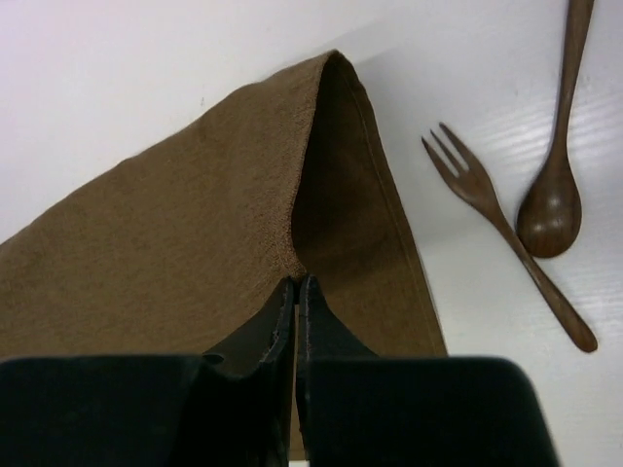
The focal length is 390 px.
Looking through the camera, the fork seen at x=508, y=233 is about 24 centimetres away.
Relative to the camera, point x=325, y=159 sits at a depth of 25 centimetres.
Between point x=406, y=298 and point x=260, y=357, the one that comes first in depth is point x=260, y=357.
The distance from the camera to point x=188, y=122 comes out to 32 centimetres.
The photo places point x=472, y=78 at a depth of 23 centimetres.
The z-distance from the camera to point x=604, y=313 is 22 centimetres.
From the lens, point x=60, y=36 is about 37 centimetres away.
